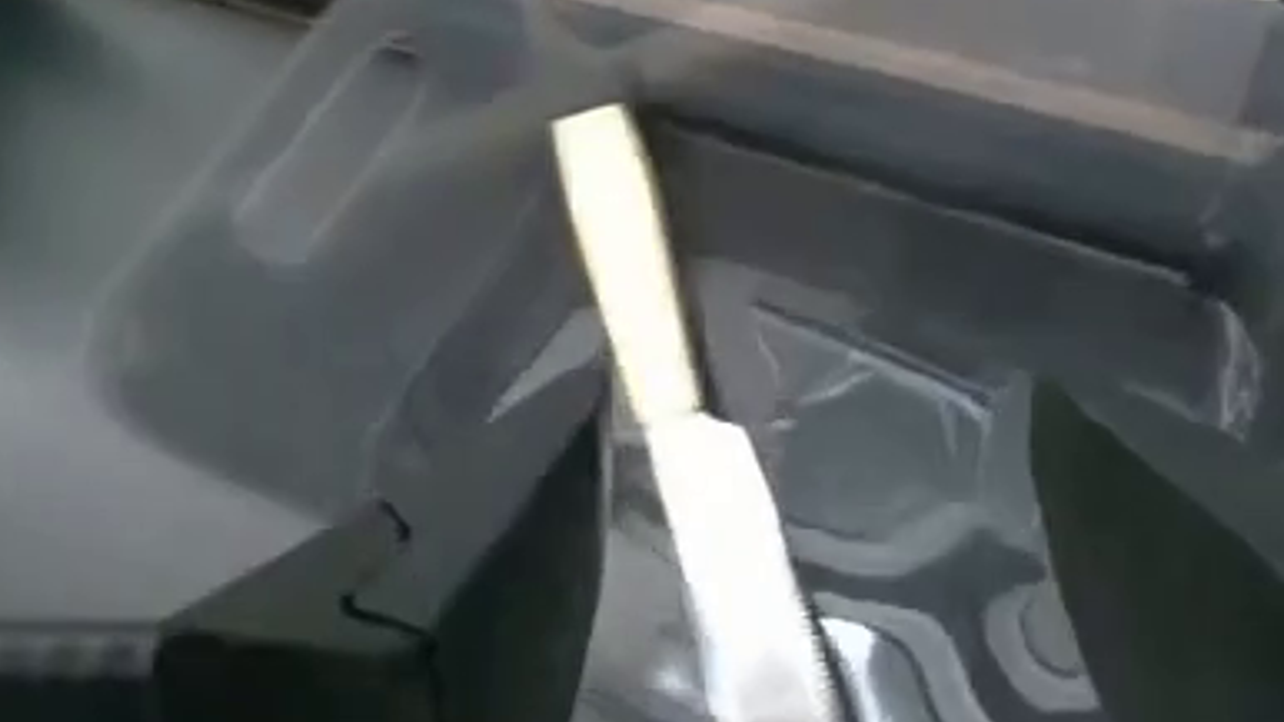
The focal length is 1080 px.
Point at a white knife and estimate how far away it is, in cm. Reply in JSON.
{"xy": [653, 357], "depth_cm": 23.6}
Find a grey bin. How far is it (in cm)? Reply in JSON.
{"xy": [1039, 154], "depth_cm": 24.1}
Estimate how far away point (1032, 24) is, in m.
0.208
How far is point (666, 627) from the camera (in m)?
0.219
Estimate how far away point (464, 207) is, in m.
0.294
